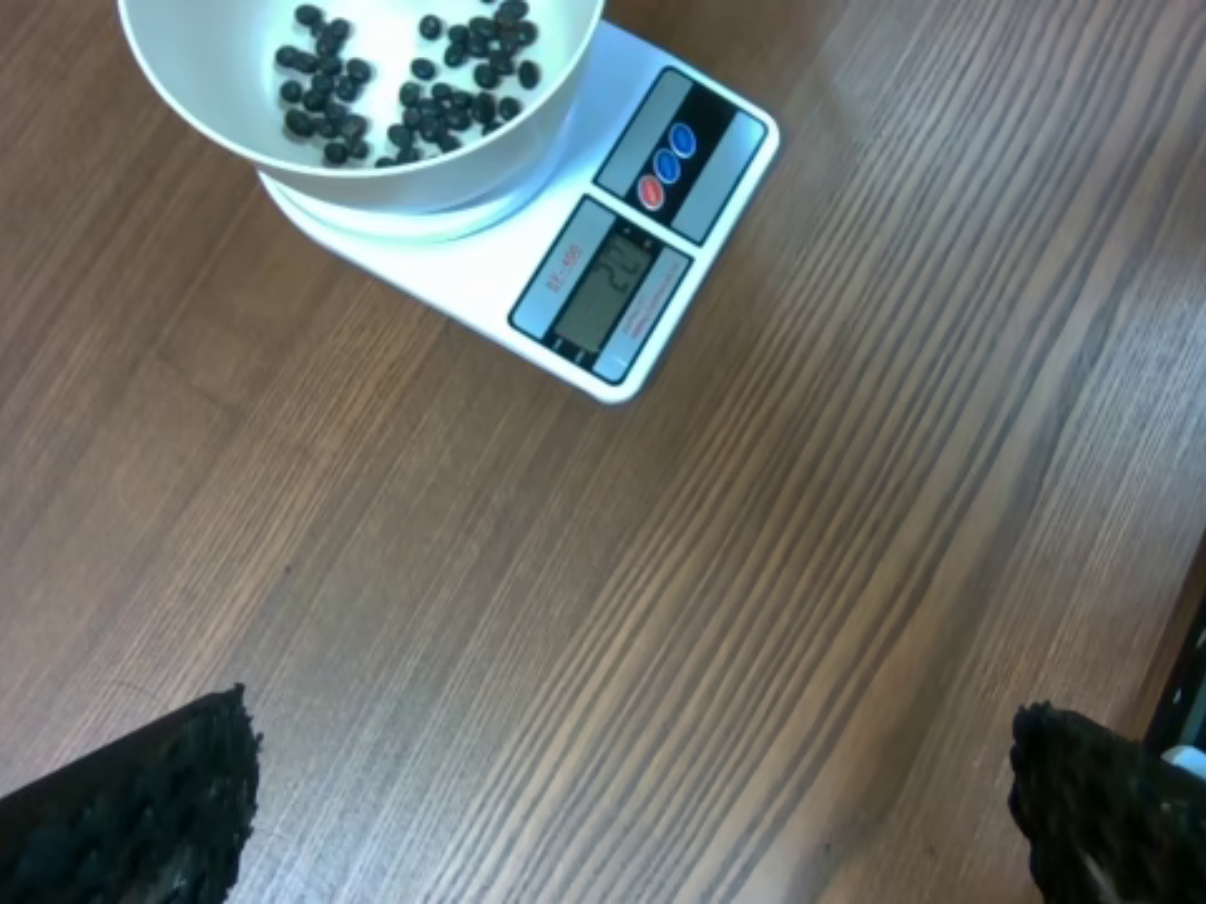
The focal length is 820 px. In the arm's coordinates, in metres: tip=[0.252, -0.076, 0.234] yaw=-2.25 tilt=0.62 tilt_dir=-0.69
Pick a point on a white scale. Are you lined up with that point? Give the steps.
White scale: pixel (564, 264)
Where the gripper would land if lowered vertically: (645, 635)
Gap right in the picture ≈ -0.036 m
Gap up in the picture ≈ 0.154 m
Picture right, in the arm's axes = (cos(yaw), sin(yaw)) = (cos(-2.25), sin(-2.25)) = (-0.628, -0.778)
Picture up, in the arm's axes = (-sin(yaw), cos(yaw)) = (0.778, -0.628)
Move = gap right × picture right + gap up × picture up = -0.036 × (-0.628, -0.778) + 0.154 × (0.778, -0.628) = (0.142, -0.069) m
New position = tip + move = (0.252, -0.076) + (0.142, -0.069) = (0.394, -0.145) m
Length of the move = √(0.142² + (-0.069)²) = 0.158 m
Lined up (within 0.02 m)? 0.158 ≥ 0.02, so no
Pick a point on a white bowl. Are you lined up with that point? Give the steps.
White bowl: pixel (207, 41)
Where the gripper would land if lowered vertically: (645, 635)
Gap right in the picture ≈ -0.166 m
Gap up in the picture ≈ 0.218 m
Picture right, in the arm's axes = (cos(yaw), sin(yaw)) = (cos(-2.25), sin(-2.25)) = (-0.628, -0.778)
Picture up, in the arm's axes = (-sin(yaw), cos(yaw)) = (0.778, -0.628)
Move = gap right × picture right + gap up × picture up = -0.166 × (-0.628, -0.778) + 0.218 × (0.778, -0.628) = (0.274, -0.008) m
New position = tip + move = (0.252, -0.076) + (0.274, -0.008) = (0.526, -0.084) m
Length of the move = √(0.274² + (-0.008)²) = 0.274 m
Lined up (within 0.02 m)? 0.274 ≥ 0.02, so no
